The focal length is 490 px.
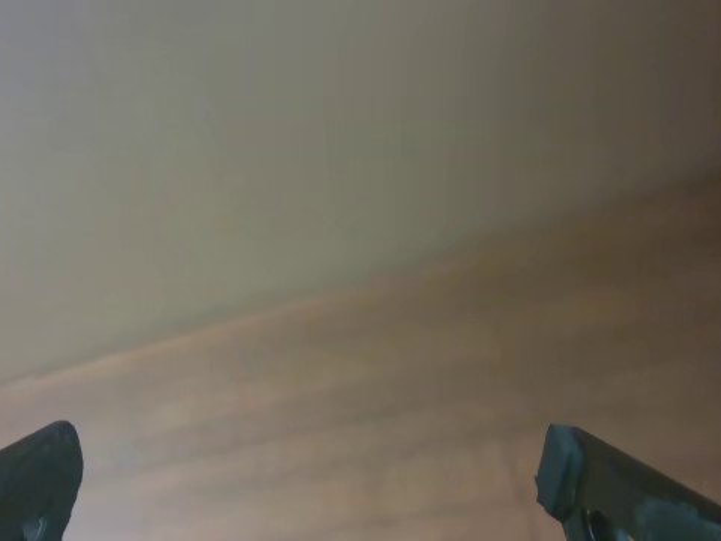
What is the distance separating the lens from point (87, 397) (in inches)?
23.42

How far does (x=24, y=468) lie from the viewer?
0.233ft

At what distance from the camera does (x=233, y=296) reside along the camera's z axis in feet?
2.14

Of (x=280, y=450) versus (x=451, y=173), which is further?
(x=451, y=173)

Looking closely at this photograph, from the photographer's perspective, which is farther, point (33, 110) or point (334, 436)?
point (33, 110)

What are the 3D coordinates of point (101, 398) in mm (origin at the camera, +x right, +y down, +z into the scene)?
(-328, 163, 587)

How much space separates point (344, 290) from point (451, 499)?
318mm

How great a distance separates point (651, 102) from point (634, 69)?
45 mm

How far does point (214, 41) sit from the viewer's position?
0.50 m

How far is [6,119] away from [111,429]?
372mm

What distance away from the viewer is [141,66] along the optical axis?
50.2 cm

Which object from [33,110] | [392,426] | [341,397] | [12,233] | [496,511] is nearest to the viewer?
[496,511]

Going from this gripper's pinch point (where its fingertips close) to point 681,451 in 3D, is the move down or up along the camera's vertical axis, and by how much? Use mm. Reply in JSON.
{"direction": "down", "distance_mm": 88}

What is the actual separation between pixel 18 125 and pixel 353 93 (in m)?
0.38

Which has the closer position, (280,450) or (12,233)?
(280,450)

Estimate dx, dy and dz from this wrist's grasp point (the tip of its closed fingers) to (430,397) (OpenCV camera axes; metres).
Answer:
(0.070, 0.080, 0.351)

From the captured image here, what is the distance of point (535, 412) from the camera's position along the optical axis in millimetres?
403

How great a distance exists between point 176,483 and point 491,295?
1.214 feet

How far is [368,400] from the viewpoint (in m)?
0.46

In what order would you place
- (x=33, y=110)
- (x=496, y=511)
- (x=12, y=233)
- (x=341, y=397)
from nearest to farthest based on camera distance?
(x=496, y=511) → (x=341, y=397) → (x=33, y=110) → (x=12, y=233)

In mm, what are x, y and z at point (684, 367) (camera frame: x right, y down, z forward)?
(251, 76, 400)

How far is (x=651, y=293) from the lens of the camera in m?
0.48

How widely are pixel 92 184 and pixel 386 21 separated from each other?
386 mm

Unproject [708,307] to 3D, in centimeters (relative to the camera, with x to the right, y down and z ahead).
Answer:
(29.9, 3.2, 44.5)

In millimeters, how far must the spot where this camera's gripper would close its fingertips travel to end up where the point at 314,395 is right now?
406

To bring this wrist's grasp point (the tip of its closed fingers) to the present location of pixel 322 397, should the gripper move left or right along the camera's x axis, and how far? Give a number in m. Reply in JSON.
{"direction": "left", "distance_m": 0.030}

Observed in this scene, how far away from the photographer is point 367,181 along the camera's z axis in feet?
1.93
